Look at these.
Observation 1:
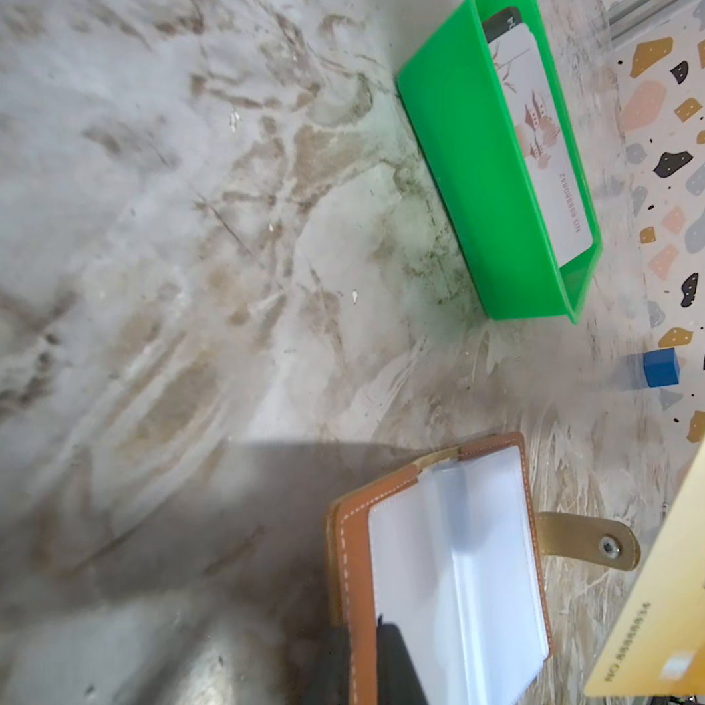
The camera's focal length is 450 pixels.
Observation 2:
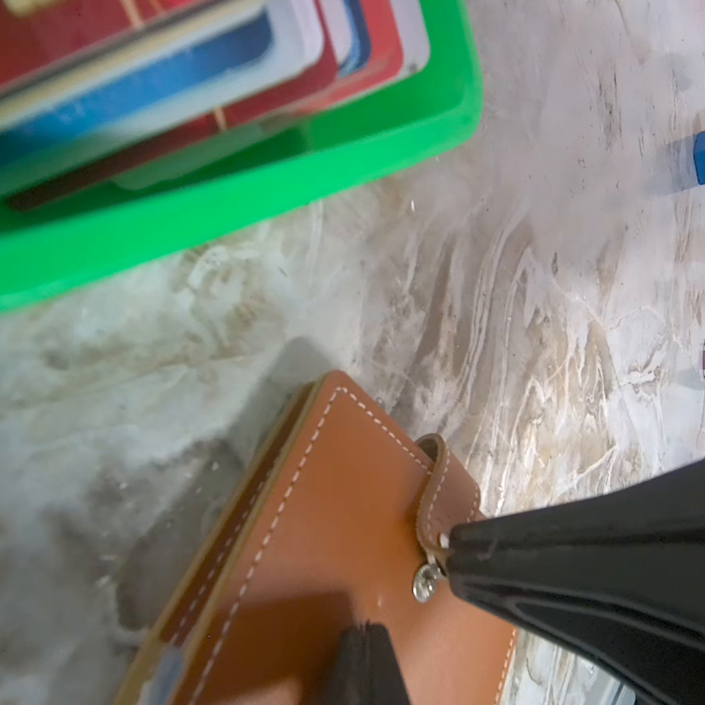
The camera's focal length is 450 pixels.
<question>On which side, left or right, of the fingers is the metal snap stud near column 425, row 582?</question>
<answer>Compared with the jaws, the metal snap stud near column 425, row 582 is off to the right.</answer>
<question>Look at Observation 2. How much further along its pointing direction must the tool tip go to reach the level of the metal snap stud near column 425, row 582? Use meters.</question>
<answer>Projected onto the approach axis, the distance from the fingertips to the metal snap stud near column 425, row 582 comes to 0.021 m.</answer>
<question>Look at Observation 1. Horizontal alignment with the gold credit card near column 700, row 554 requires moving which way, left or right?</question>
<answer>To grasp the gold credit card near column 700, row 554, the jaws have to slide right.</answer>
